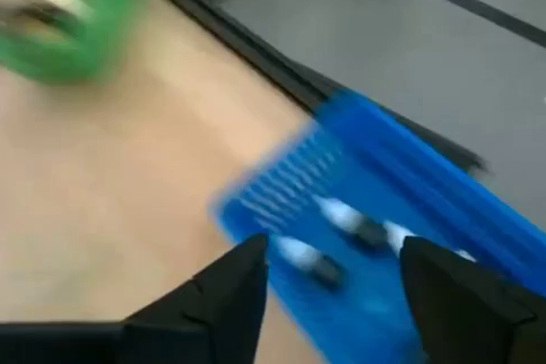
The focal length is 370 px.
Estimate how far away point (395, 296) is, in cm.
21.0
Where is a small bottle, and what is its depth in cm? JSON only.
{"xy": [310, 261], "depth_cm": 21.6}
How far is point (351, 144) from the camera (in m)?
0.239
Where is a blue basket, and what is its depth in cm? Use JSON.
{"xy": [357, 161], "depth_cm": 24.8}
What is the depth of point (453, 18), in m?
1.245
